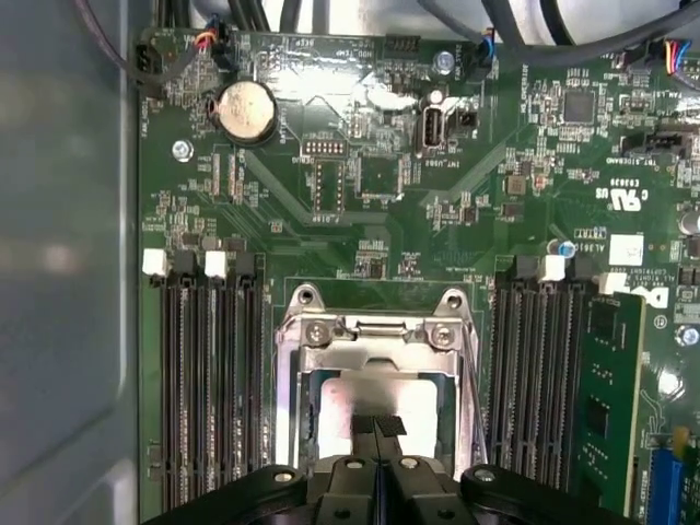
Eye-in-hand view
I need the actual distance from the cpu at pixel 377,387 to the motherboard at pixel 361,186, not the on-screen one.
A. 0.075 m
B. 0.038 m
A. 0.075 m
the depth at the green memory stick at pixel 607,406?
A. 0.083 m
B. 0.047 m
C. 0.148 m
C. 0.148 m
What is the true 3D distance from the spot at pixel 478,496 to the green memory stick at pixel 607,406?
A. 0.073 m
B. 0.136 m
A. 0.073 m
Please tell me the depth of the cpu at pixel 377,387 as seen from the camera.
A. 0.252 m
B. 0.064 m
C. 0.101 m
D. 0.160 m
D. 0.160 m
